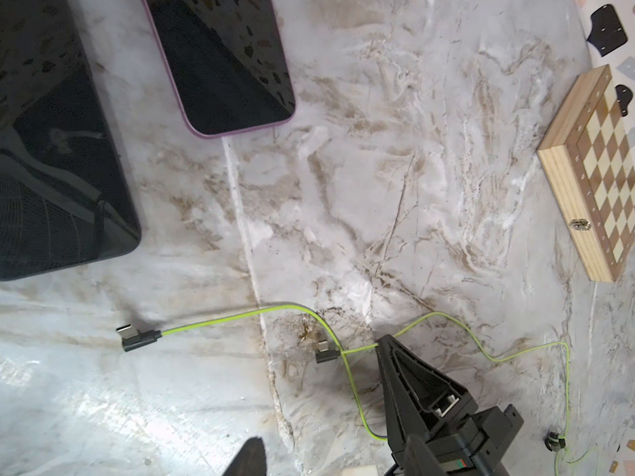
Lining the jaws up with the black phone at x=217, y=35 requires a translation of 0.07 m to the left and 0.12 m up.
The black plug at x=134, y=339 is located 0.14 m from the end effector's fingertips.
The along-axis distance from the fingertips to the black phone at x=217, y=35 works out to 0.16 m.
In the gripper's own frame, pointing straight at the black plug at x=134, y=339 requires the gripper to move down.
